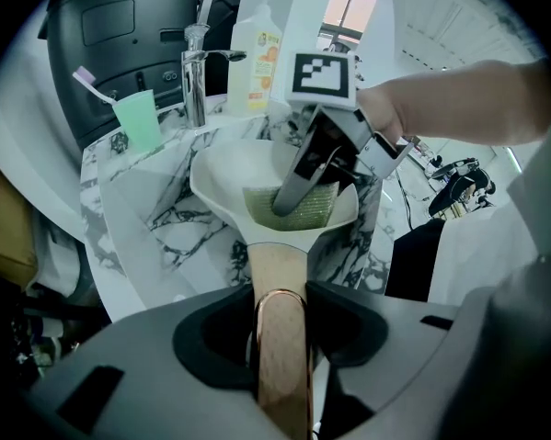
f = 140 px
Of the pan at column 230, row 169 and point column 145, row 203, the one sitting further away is the pan at column 230, row 169.
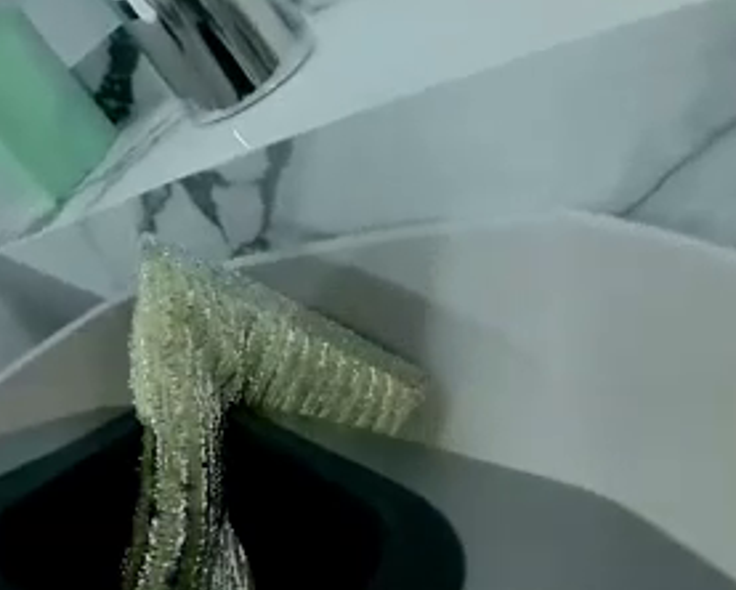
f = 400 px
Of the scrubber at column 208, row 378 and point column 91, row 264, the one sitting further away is point column 91, row 264.
